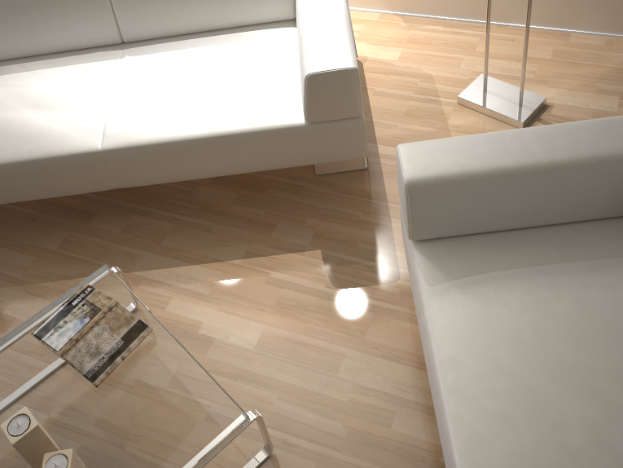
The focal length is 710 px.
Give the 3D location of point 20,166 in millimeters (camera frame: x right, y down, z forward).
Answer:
(-981, -225, 2371)

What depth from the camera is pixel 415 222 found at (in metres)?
1.88

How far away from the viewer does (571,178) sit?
179cm

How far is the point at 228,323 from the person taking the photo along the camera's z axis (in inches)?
90.5

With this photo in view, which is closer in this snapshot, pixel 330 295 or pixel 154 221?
pixel 330 295

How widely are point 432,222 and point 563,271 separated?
0.34 metres

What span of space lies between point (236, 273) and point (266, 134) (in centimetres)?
48

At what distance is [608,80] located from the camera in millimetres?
2817

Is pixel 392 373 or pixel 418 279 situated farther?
pixel 392 373

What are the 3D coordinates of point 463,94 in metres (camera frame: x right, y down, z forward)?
(0.61, -0.56, 2.82)

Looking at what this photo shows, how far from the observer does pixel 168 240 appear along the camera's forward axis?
2557 millimetres

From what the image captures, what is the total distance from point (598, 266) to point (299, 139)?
1001 millimetres

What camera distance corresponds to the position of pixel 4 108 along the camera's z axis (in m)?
2.52

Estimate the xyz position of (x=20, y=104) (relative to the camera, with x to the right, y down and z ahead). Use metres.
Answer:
(-1.06, -0.47, 2.53)

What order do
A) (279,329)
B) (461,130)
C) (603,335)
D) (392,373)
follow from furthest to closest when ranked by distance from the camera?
1. (461,130)
2. (279,329)
3. (392,373)
4. (603,335)

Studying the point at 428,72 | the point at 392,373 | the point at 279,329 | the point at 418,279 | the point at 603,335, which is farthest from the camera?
the point at 428,72

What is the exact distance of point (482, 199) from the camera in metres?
1.83

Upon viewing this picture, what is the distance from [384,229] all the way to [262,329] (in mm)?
547

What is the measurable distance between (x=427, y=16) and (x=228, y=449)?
84.6 inches

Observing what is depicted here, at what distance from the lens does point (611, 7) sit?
2902 millimetres

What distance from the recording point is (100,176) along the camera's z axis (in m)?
2.42

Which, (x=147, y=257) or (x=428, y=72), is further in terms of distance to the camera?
(x=428, y=72)

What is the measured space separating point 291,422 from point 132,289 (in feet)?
2.17
